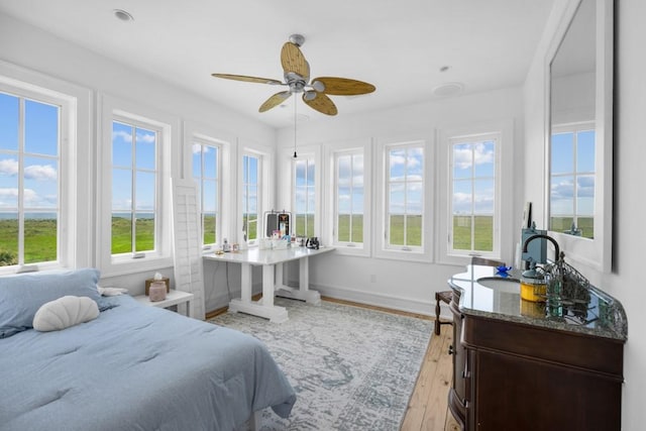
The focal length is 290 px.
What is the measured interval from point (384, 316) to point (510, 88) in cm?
310

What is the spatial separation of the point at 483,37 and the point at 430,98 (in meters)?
1.28

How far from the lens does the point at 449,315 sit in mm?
3709

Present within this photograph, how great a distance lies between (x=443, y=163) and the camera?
12.2 feet

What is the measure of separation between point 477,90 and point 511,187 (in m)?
1.21

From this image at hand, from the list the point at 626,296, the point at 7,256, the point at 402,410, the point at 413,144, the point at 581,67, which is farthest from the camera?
the point at 413,144

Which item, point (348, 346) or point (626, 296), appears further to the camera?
point (348, 346)

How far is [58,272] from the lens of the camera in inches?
90.9

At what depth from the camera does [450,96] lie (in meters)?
3.64

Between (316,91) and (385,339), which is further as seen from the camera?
(385,339)

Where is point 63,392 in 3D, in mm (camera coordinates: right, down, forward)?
(-1052, 715, 1182)

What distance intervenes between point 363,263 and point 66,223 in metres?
3.41

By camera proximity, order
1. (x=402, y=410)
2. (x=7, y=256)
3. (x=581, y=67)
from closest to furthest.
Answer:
1. (x=581, y=67)
2. (x=402, y=410)
3. (x=7, y=256)

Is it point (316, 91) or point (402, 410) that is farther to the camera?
point (316, 91)

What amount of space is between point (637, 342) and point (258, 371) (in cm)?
165

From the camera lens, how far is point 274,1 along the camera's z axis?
2066 millimetres

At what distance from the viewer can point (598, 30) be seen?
129 cm

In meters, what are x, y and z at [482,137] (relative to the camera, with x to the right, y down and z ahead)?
(1.97, -0.96, 3.60)

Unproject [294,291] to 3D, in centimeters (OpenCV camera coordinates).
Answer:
(-43, 114, 440)

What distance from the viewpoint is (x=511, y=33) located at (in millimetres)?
2395

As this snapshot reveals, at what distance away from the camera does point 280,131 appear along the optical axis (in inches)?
197

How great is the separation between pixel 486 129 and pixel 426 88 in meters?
0.87

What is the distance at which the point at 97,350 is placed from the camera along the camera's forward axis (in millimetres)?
1532
